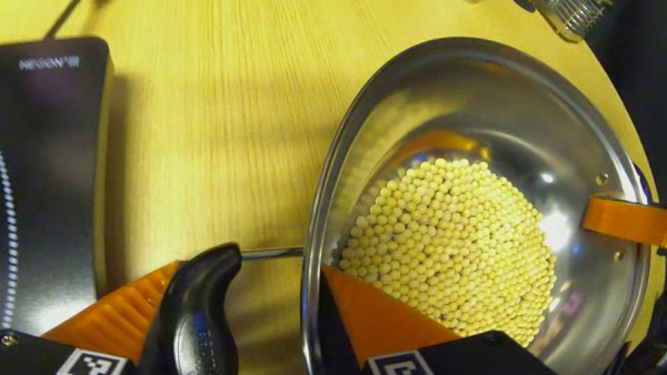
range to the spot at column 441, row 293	18.9cm
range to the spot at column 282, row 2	22.6cm
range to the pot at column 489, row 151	23.2cm
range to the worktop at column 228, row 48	19.6cm
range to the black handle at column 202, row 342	9.3cm
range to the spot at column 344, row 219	18.0cm
